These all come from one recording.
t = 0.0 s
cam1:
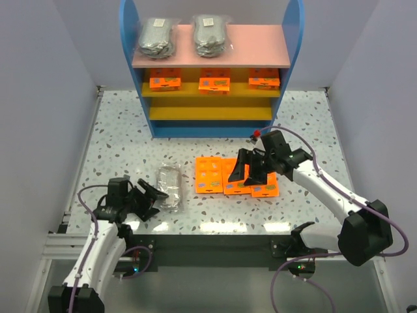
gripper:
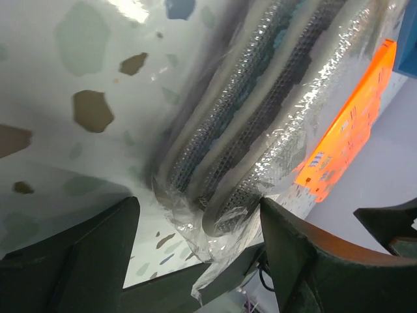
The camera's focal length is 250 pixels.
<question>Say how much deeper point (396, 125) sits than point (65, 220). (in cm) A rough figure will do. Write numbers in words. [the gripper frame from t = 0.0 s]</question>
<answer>Sixty-three centimetres.</answer>
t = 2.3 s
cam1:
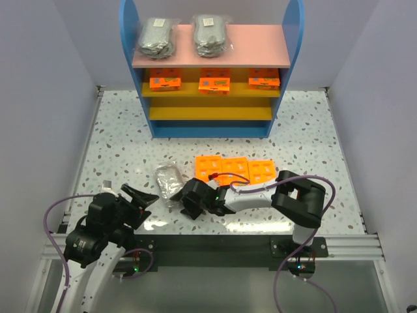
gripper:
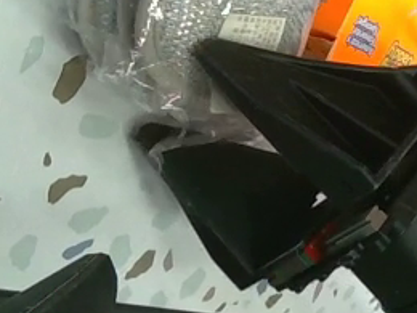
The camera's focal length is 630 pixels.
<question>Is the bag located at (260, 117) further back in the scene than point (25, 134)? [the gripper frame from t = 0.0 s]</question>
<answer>Yes.</answer>
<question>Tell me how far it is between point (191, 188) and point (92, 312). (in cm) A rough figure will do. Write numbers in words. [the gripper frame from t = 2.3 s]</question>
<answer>Fourteen centimetres.</answer>
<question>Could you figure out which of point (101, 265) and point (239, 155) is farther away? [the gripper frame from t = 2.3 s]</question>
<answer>Point (239, 155).</answer>
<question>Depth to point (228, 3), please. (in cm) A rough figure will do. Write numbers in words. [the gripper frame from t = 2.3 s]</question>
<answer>Twenty-three centimetres.</answer>
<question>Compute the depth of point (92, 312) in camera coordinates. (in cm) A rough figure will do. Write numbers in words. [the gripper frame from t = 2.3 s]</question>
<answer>Fourteen centimetres.</answer>
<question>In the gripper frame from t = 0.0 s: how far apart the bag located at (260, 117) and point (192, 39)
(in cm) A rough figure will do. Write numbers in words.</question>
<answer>Five centimetres.</answer>
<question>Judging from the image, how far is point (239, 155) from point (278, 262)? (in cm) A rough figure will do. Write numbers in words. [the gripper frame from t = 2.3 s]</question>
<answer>Six centimetres.</answer>
